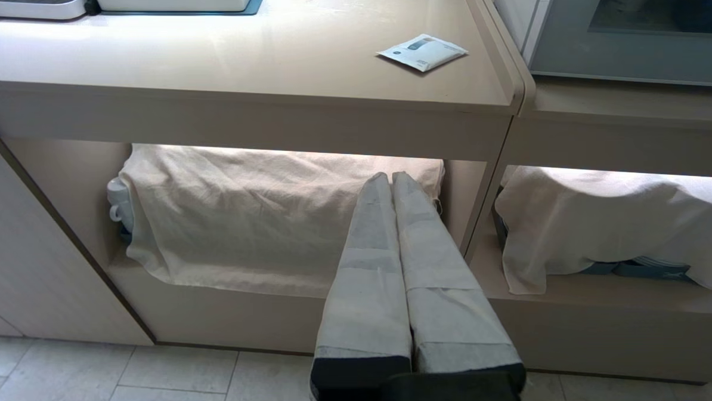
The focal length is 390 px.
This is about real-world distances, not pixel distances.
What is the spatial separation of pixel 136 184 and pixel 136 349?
0.62 metres

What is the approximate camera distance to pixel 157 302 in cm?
100.8

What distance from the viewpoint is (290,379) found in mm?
1143

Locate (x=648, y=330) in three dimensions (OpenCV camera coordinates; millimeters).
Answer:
(717, 318, 938)

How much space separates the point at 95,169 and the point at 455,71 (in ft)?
2.57

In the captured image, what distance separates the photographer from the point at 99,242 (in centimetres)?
89.3

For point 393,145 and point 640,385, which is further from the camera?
point 640,385

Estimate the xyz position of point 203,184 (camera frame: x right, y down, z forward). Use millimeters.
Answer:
(-349, -36, 890)

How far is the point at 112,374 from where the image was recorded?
114.4 centimetres

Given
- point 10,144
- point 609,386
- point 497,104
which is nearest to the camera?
point 497,104

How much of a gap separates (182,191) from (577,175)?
2.840 ft

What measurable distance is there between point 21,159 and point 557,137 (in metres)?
0.90

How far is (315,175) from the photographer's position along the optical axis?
89.1cm

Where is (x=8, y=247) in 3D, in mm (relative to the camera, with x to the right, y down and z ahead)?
(-765, 103, 851)

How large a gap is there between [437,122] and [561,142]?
0.611 feet

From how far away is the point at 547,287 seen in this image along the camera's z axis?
91.0 centimetres

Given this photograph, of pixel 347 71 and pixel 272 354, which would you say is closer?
pixel 347 71

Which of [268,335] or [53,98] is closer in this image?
[53,98]

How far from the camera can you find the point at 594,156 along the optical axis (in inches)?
22.86

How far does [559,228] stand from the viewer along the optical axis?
2.750ft

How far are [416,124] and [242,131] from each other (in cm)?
26.2

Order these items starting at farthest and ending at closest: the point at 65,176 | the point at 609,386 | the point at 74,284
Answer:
the point at 609,386, the point at 74,284, the point at 65,176

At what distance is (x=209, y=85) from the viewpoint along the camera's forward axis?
55.9 centimetres
